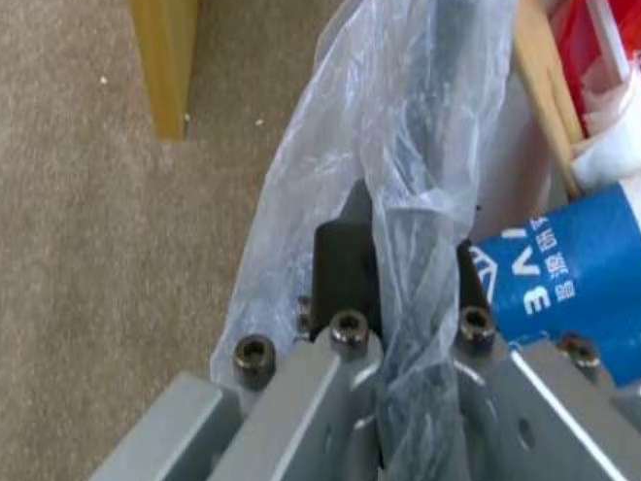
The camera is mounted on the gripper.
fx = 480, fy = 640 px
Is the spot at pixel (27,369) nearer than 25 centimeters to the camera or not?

no

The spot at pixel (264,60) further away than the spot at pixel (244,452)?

yes

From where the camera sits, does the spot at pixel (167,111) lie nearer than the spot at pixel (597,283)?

no

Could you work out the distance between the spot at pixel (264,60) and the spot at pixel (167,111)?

12.5 centimeters

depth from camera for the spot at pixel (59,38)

48.6 centimeters

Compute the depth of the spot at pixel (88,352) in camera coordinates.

40.0 centimeters

